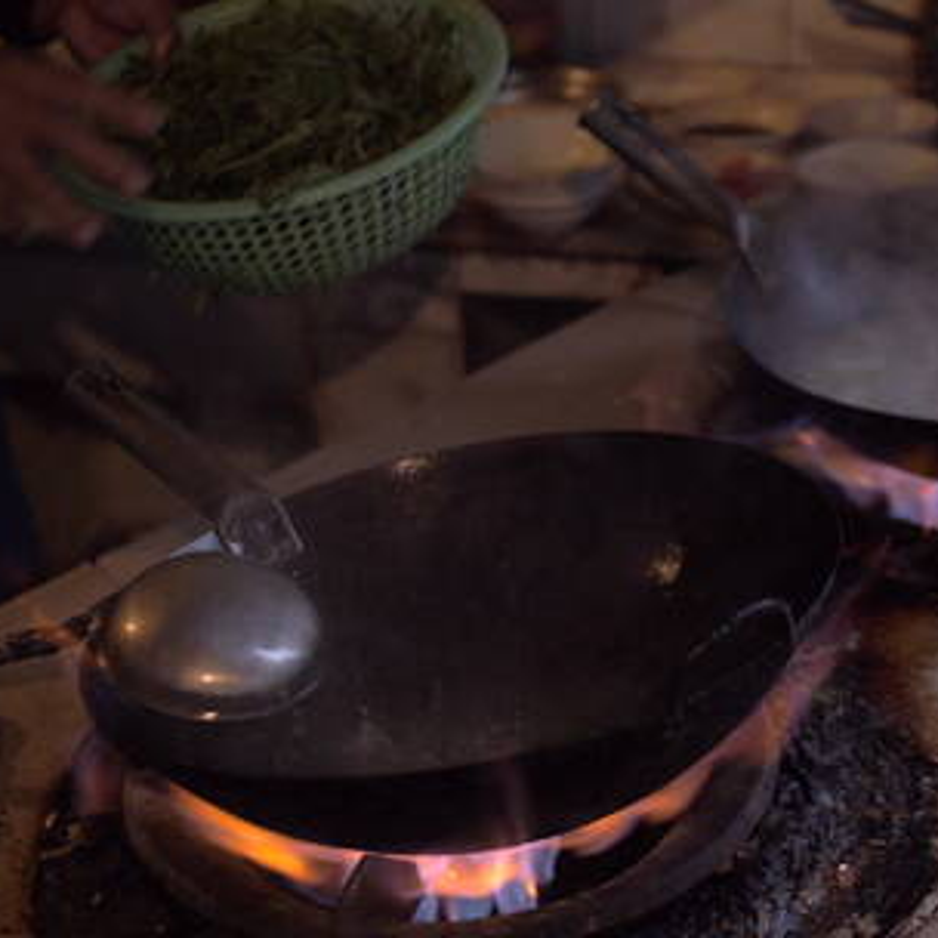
Estimate how far from the lens the black wok at (516, 637) is. (in feet) Digits only. Answer: 4.2
Estimate the distance from the camera to the wok handle at (189, 467). (in feet) Digits only. Answer: 3.9
The point at (729, 461) is how far from the camera in feet? Digits only. Answer: 4.3
Range to the point at (572, 149) in feet? Digits only. Answer: 6.2
